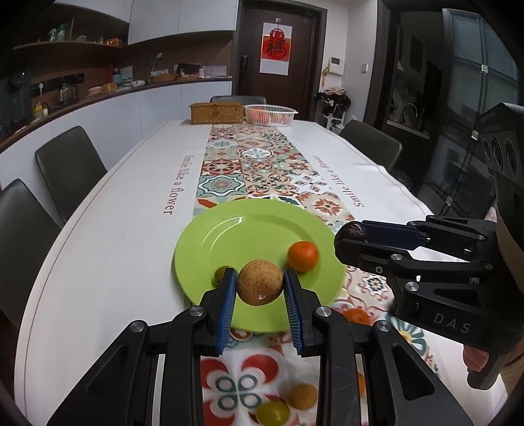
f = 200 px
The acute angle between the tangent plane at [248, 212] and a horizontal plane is 19 degrees.
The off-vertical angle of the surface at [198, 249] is 67 degrees.
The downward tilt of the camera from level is 37 degrees.
